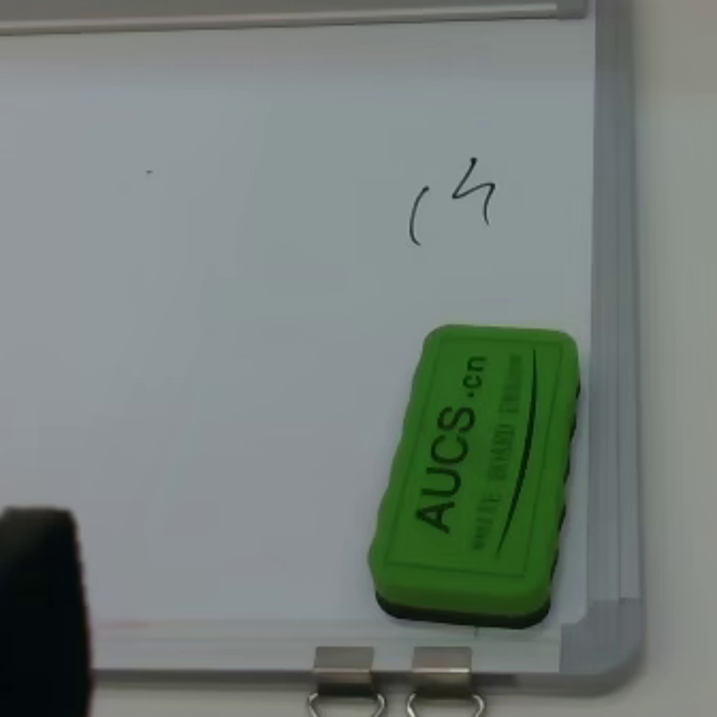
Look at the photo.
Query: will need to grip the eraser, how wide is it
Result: Approximately 5.7 centimeters
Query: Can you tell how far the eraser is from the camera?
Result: Approximately 41.9 centimeters
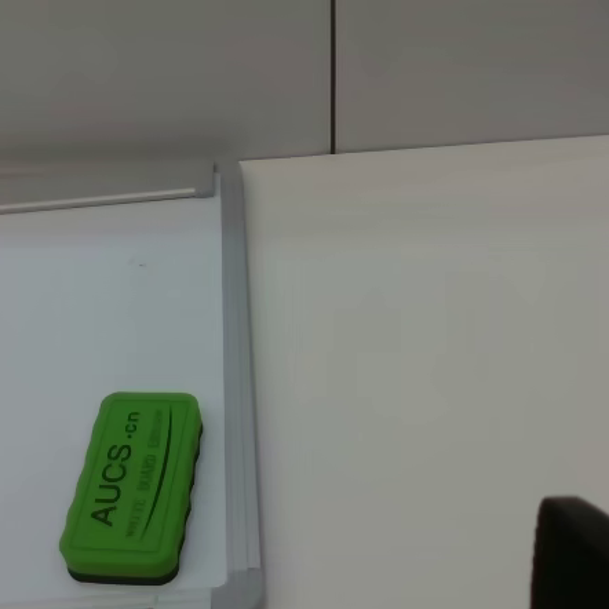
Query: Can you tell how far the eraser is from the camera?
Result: Approximately 42.3 centimeters
